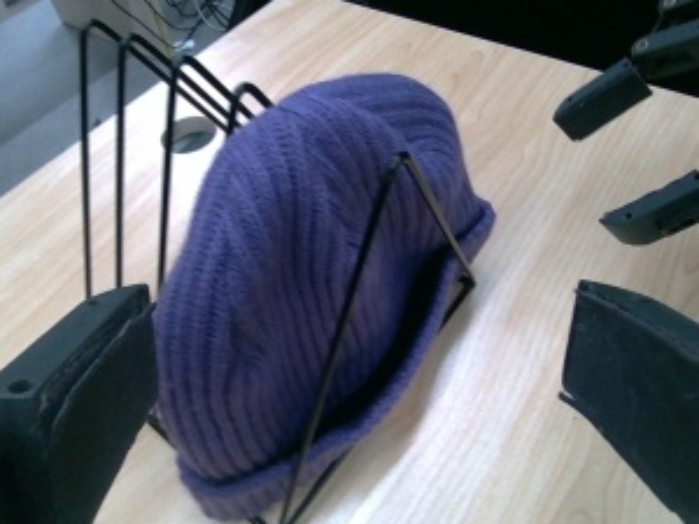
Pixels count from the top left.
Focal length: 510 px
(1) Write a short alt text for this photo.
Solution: A purple ribbed knit hat sits in a black wire rack on a light wood desk, with dark gripper parts at the edges.
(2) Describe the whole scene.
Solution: A purple knitted beanie is held in a black wire rack on a light wooden tabletop. Dark gripper fingers reach in from the left and right edges. Behind the desk, some cables and a grey floor are visible at the top left.
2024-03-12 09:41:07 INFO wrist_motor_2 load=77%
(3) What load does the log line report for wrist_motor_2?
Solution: 77%
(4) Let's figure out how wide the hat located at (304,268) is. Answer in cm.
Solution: 18.9
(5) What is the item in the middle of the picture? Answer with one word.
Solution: Hat
